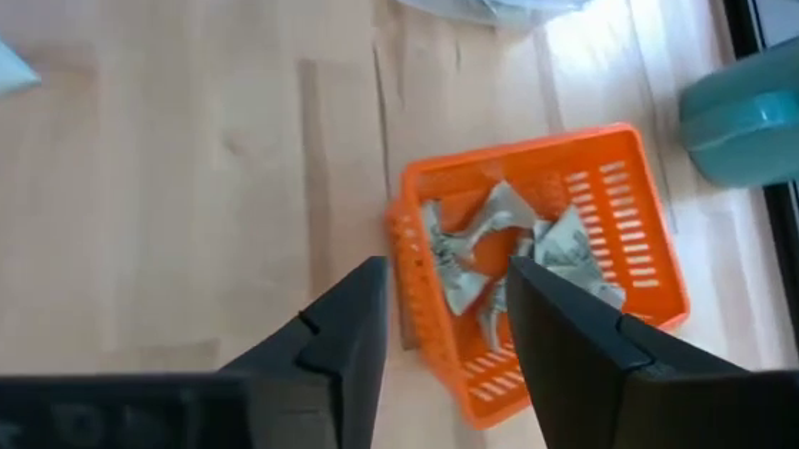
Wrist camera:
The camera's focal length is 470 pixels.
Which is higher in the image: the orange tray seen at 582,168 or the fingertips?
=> The orange tray seen at 582,168 is higher in the image.
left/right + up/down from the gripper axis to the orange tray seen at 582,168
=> Move the gripper 0.093 meters to the right and 0.025 meters down.
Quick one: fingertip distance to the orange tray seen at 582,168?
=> My estimate: 0.203 meters.
